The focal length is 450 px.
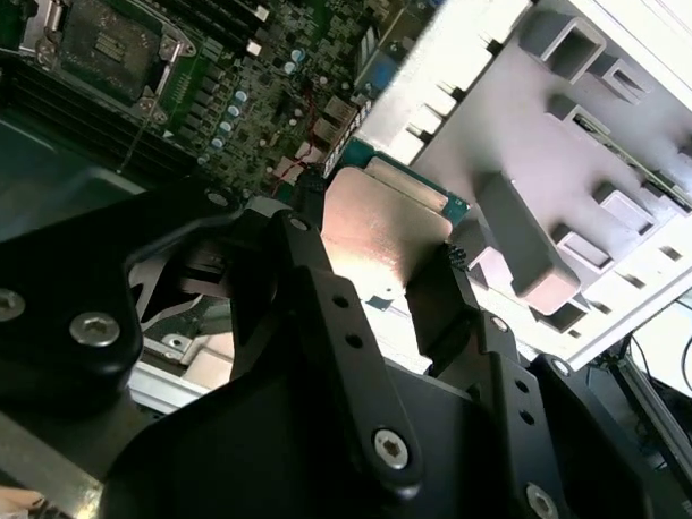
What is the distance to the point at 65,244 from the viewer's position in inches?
2.86

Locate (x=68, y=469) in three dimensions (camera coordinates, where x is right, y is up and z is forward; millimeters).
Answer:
(-35, -27, 56)

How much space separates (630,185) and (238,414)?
40.7 centimetres

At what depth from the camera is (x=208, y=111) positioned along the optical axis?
0.329 m

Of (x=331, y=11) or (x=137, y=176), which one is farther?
(x=137, y=176)

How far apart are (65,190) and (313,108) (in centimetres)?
18.7

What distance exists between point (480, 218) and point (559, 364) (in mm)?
293

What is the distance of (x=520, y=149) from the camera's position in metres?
0.358

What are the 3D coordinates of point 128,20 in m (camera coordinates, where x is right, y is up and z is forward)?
(-0.144, 0.159, 0.295)

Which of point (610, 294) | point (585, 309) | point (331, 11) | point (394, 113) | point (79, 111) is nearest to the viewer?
point (394, 113)

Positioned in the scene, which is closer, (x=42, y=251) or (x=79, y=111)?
(x=42, y=251)

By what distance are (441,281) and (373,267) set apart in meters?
0.024

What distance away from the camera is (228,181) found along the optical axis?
0.362 m

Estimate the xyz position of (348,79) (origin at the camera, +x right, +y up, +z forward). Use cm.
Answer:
(0.2, 12.5, 31.4)

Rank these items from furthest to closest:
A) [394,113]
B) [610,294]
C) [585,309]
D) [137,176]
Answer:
[610,294] > [585,309] > [137,176] > [394,113]

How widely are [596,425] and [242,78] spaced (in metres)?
0.304

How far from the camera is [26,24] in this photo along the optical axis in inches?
11.32

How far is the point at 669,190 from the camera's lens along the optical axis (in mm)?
347

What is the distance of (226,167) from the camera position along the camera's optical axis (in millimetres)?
354

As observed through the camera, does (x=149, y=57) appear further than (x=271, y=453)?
Yes

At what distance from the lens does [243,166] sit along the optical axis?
35.4cm

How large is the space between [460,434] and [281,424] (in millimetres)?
33

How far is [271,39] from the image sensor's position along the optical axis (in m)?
0.301
